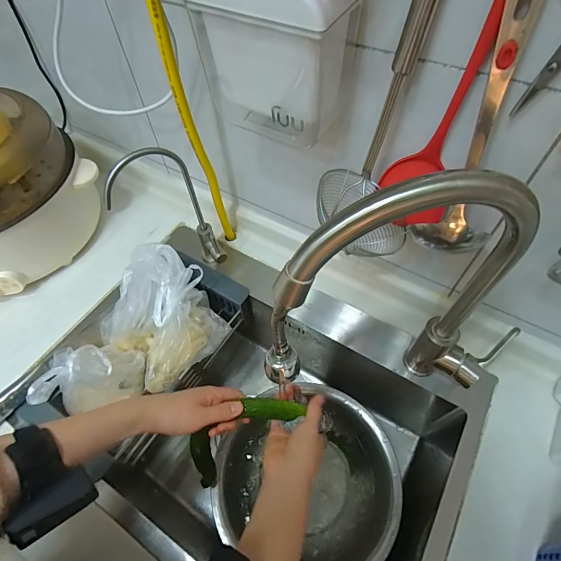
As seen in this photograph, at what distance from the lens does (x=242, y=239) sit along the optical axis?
712mm

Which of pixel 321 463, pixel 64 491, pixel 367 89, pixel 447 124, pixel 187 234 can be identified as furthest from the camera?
pixel 187 234

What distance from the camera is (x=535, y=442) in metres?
0.50

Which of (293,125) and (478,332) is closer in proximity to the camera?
(293,125)

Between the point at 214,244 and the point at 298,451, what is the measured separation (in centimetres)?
36.2

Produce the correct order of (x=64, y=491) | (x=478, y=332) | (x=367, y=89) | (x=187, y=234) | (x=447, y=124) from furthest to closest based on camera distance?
(x=187, y=234) > (x=478, y=332) > (x=367, y=89) > (x=447, y=124) > (x=64, y=491)

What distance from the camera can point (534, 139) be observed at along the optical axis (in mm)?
338

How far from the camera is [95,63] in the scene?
63.0 cm

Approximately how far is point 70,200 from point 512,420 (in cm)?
81.3

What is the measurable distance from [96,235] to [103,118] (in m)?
0.26

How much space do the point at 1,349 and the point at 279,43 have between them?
638 mm

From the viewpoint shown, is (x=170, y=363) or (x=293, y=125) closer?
(x=293, y=125)

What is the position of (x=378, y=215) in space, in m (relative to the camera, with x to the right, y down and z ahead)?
(0.066, -0.044, 0.237)

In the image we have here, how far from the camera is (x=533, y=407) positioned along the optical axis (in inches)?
20.47

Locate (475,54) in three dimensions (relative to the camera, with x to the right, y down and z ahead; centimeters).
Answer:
(17.0, -19.7, 30.6)

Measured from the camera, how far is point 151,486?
24.86 inches

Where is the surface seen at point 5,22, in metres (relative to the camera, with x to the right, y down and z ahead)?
(-0.594, -0.557, 0.756)

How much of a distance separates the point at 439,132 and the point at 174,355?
0.48 m

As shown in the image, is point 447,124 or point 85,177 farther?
point 85,177

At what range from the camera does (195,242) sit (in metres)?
0.72

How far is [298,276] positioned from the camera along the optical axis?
27.6 centimetres

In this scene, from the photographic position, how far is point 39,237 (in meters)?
0.60

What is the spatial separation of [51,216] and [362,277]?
0.55 meters
